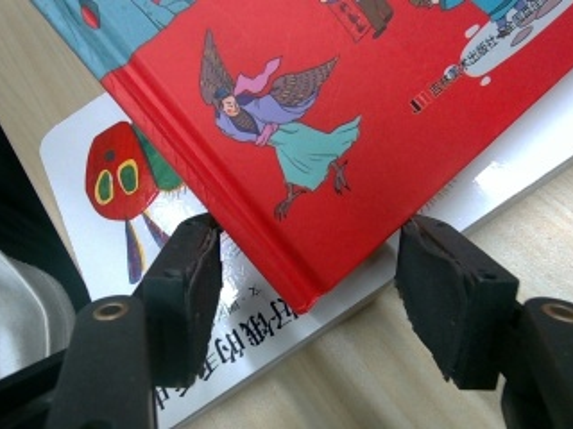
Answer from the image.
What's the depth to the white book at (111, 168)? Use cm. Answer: about 14.4 cm
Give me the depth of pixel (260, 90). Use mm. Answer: about 87 mm
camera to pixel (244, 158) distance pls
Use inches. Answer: about 3.4 in
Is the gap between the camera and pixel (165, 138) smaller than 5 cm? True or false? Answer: false
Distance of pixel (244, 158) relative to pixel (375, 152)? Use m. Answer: about 0.030 m
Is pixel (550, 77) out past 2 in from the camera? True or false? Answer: true
